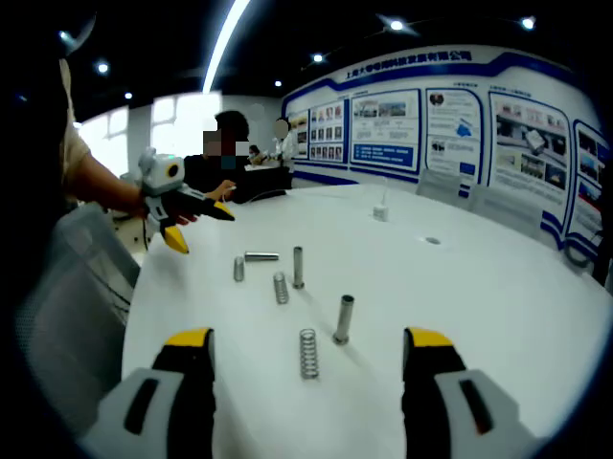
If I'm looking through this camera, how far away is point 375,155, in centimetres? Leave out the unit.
245.4
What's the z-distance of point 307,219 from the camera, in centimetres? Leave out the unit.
53.4
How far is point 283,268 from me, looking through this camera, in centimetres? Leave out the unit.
31.3
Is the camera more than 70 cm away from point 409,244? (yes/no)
no
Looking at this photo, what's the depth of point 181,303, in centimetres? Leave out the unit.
21.7
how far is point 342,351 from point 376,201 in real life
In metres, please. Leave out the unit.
0.682
